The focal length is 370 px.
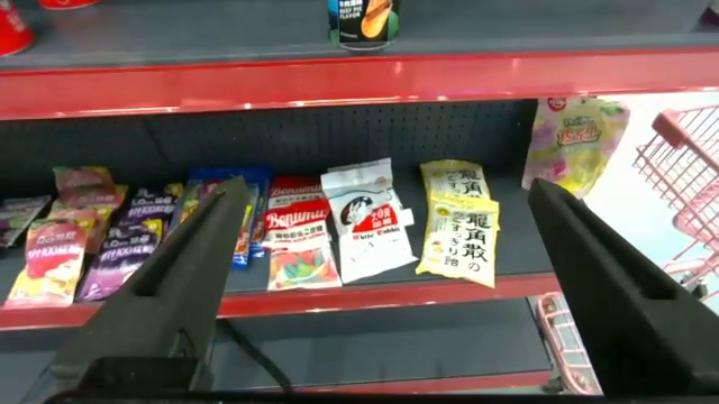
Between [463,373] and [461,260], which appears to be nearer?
[461,260]

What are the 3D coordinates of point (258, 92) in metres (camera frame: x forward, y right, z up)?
(0.327, -0.087, 0.098)

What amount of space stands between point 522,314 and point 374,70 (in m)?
0.93

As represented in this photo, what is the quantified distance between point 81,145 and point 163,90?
1.894ft

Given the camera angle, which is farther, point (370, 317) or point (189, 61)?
point (370, 317)

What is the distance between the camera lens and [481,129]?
784 mm

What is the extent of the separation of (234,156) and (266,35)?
1.532 ft

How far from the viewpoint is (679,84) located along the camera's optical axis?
348mm

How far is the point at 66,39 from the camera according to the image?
14.00 inches

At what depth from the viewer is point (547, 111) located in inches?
27.30

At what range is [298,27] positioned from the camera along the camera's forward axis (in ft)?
1.19

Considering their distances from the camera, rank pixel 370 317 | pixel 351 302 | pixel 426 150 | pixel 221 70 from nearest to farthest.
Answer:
1. pixel 221 70
2. pixel 351 302
3. pixel 426 150
4. pixel 370 317

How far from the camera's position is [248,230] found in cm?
68.5

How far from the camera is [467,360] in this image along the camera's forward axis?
93.9cm

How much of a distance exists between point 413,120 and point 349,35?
45.7cm

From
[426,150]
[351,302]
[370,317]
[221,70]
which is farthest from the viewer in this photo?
[370,317]

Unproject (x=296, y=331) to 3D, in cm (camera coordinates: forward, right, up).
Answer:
(98.8, -16.5, -34.6)

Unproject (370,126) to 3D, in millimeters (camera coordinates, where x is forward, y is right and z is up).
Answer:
(758, 26, 158)

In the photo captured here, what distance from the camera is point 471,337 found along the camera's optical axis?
977mm

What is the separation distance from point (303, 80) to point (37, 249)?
25.87 inches

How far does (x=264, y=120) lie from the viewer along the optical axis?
2.401 ft

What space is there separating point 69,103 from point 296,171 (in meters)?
0.51

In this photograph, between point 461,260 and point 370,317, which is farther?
point 370,317
